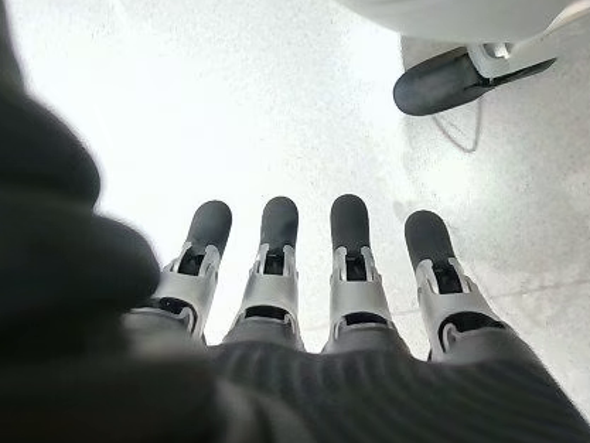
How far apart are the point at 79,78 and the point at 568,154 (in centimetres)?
72.1

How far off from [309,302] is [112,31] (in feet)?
1.714

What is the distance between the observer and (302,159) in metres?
0.596

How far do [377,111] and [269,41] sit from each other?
0.178m

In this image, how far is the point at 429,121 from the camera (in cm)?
54.1

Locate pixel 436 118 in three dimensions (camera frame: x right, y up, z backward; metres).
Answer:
(0.179, 0.132, -0.538)

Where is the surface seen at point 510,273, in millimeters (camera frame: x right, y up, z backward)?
(273, -66, -542)

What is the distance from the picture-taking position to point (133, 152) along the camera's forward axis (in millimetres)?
676

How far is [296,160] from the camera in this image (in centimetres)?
59.9

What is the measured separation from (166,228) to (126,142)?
15.6 centimetres

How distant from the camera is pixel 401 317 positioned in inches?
23.33

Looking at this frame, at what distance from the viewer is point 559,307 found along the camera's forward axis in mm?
528

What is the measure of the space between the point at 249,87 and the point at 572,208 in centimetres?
44.3

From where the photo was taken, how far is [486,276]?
0.551 m

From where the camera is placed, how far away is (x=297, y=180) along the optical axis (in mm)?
603

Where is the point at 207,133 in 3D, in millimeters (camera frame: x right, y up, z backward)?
(-134, 134, -631)

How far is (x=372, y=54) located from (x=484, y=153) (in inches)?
7.44

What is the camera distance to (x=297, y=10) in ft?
1.828
